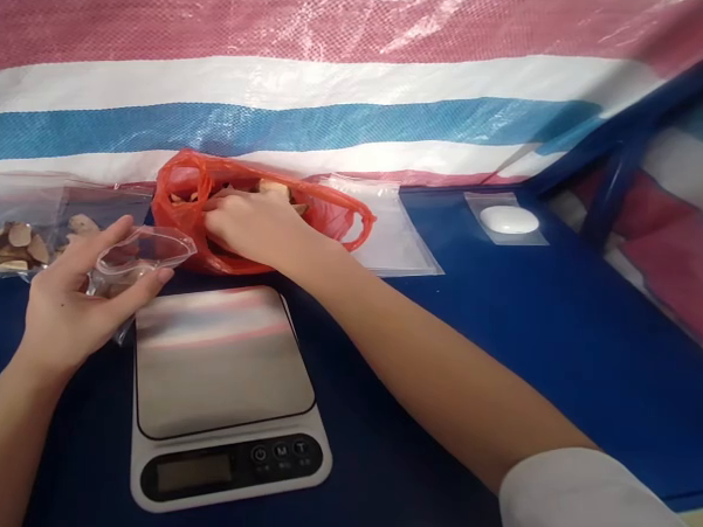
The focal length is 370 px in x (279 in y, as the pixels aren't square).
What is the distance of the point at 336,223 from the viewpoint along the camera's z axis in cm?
41.5

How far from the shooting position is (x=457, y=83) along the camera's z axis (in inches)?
14.31

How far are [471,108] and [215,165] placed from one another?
29.6cm

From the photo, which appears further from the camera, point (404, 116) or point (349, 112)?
point (404, 116)

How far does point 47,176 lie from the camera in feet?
1.035

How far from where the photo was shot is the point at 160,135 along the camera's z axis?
0.319 meters

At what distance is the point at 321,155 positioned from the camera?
423mm

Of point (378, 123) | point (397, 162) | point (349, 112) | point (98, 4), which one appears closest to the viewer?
point (98, 4)

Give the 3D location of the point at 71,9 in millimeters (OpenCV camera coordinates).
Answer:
(-170, -212, 161)

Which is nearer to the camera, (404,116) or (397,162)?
(404,116)

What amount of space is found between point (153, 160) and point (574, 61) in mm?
447

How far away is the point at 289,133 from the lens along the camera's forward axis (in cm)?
35.4

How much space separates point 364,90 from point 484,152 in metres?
0.241

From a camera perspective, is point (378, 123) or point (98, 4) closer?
point (98, 4)

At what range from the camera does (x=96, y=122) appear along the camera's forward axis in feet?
0.888

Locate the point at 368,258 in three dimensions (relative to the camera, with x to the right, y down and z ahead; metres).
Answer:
(0.016, -0.008, 0.444)

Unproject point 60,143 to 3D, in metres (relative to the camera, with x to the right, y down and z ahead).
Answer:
(-0.276, -0.147, 0.281)

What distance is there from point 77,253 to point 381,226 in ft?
1.116

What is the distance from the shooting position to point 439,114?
1.376 ft

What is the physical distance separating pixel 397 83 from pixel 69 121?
0.998 ft

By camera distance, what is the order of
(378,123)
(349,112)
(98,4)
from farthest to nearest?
(378,123), (349,112), (98,4)

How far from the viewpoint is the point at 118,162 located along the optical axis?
1.089ft

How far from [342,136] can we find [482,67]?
5.80 inches
